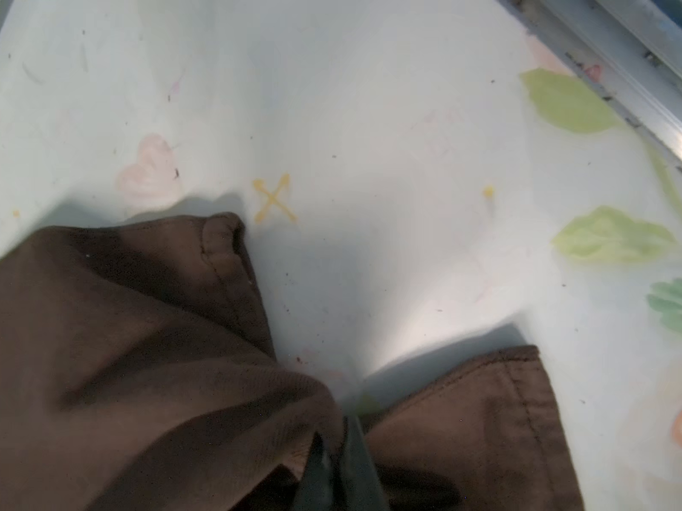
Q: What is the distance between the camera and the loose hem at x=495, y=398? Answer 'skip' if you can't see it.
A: 13 cm.
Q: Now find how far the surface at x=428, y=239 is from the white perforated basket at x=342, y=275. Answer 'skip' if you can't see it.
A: skip
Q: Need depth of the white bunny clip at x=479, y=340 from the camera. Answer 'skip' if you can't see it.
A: skip
